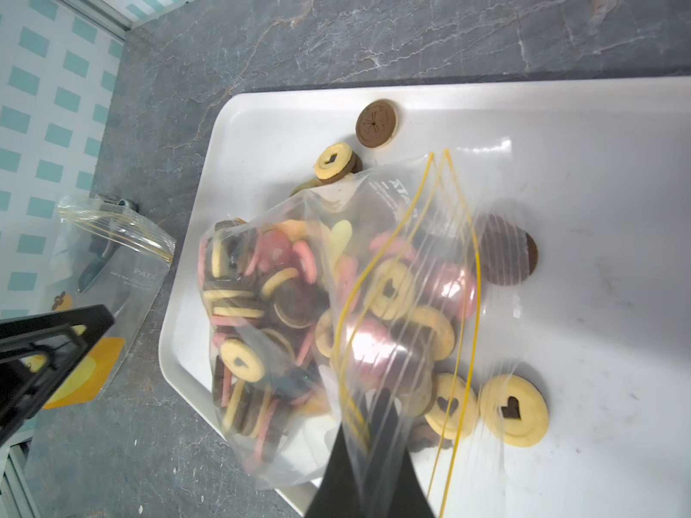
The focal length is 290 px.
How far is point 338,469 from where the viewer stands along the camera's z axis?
0.066m

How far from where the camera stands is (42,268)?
549 mm

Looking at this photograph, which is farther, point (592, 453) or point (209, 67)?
point (209, 67)

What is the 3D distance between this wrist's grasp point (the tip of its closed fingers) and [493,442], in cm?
9.4

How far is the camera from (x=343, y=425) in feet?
0.260

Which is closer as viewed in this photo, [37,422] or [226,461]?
[226,461]

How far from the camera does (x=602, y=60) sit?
0.462 ft

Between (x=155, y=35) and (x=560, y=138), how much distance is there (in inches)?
22.22

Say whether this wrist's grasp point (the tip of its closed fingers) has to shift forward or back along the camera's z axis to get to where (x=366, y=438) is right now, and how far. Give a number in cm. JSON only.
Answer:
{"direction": "back", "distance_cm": 2.2}

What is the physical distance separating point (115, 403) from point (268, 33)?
0.439 m

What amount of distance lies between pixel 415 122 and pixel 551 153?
0.084m

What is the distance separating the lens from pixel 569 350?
13.5cm

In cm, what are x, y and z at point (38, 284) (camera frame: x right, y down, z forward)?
(-53.6, 4.1, 54.8)

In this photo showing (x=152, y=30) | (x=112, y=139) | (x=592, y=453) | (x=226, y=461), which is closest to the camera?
(x=592, y=453)

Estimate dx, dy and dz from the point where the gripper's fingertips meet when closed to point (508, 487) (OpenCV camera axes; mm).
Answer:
(75, 59, 47)

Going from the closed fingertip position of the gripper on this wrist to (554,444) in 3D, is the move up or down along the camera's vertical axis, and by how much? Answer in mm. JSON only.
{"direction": "down", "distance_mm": 35}

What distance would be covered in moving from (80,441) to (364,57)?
55.8 cm

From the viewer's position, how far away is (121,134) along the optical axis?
0.472 meters

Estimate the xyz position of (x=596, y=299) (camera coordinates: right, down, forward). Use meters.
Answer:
(0.120, 0.018, 0.131)

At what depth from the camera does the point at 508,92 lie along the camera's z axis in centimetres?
16.0

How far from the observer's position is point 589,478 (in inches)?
4.99

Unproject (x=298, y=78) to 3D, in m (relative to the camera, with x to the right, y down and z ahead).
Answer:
(-0.043, -0.155, 0.266)

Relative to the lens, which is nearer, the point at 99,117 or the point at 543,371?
the point at 543,371

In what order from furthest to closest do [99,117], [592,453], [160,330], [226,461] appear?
[99,117], [160,330], [226,461], [592,453]

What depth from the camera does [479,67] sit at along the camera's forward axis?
0.176m

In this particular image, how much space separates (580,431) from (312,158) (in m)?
0.234

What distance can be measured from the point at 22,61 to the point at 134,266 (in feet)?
1.396
